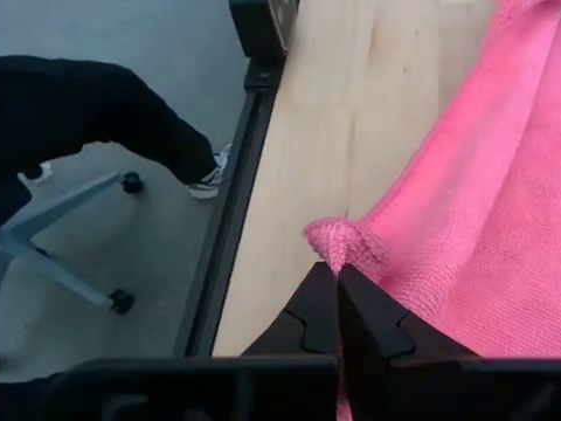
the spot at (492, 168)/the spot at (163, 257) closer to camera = the spot at (492, 168)
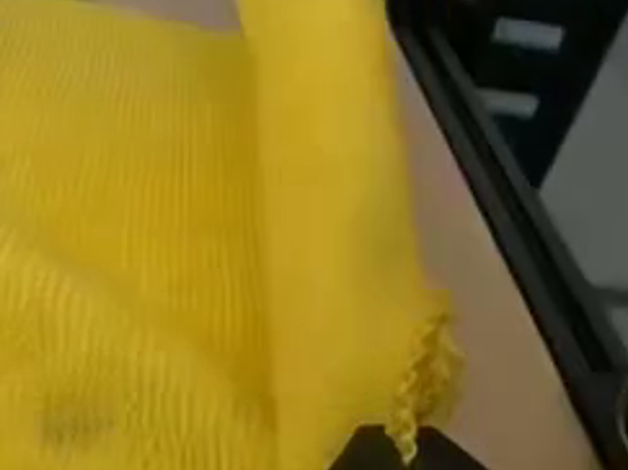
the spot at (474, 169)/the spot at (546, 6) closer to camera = the spot at (474, 169)
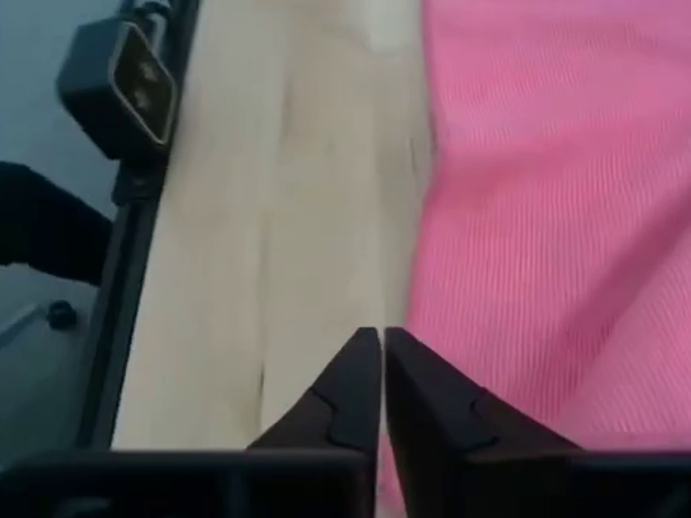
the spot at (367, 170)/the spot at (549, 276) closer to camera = the spot at (549, 276)
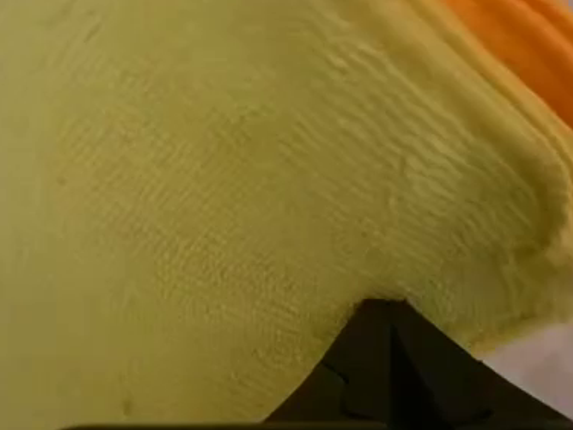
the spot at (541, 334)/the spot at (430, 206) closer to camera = the spot at (430, 206)
